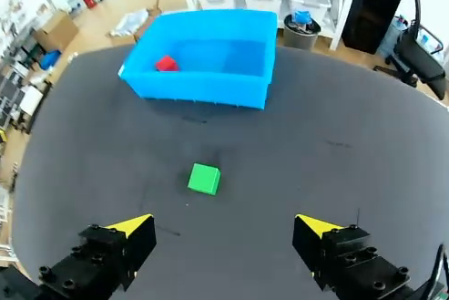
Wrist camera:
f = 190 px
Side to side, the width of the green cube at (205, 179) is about 1.3 inches.
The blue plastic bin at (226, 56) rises 2.7 inches from the table.
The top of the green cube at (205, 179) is 1.1 inches above the table.
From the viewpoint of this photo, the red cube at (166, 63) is 11.3 inches away.
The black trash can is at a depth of 40.9 inches.
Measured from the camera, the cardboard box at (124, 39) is 46.0 inches away.
